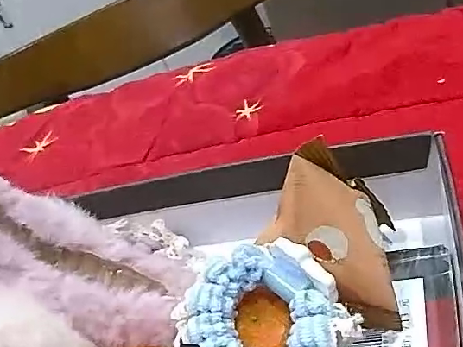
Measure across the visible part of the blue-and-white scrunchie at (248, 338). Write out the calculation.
Actual size ≈ 4.3 cm
Edges: (179, 334), (346, 345)
Size in the image = √((346 - 179)² + (345 - 334)²) = 167 px
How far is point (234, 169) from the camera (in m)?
0.198
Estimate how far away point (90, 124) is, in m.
0.348
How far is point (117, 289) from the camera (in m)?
0.159
